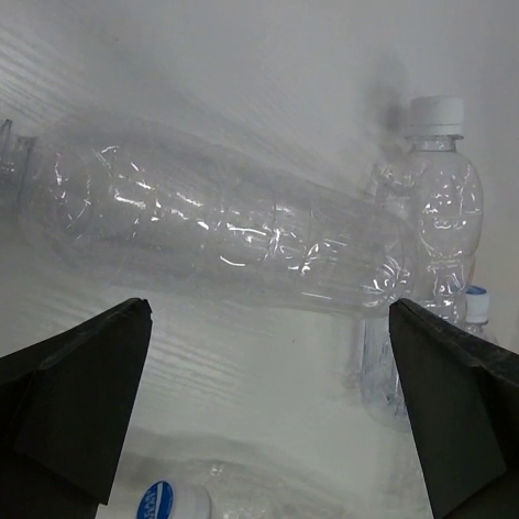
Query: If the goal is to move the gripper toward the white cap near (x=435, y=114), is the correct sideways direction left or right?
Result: right
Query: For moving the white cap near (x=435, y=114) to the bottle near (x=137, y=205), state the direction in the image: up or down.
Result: down
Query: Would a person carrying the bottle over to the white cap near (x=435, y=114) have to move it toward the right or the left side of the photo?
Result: right
